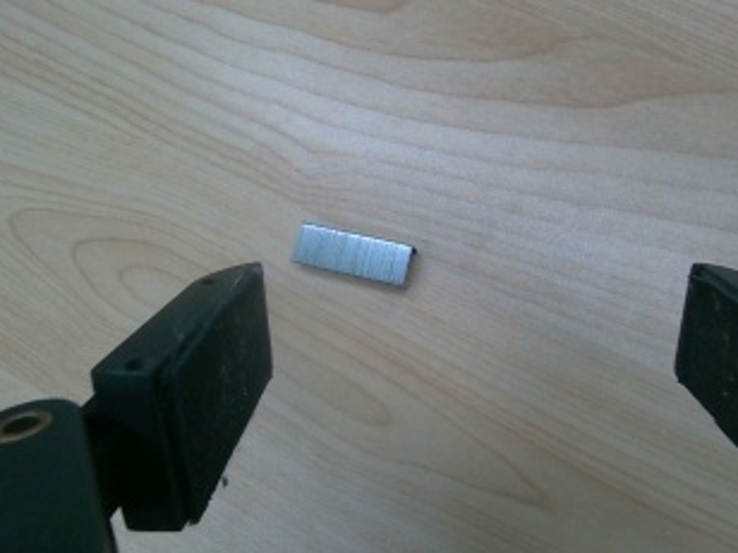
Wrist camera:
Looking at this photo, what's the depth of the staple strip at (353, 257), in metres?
0.155 m
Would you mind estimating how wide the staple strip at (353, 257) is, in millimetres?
11 mm
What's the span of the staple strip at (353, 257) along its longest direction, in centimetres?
3.6 cm
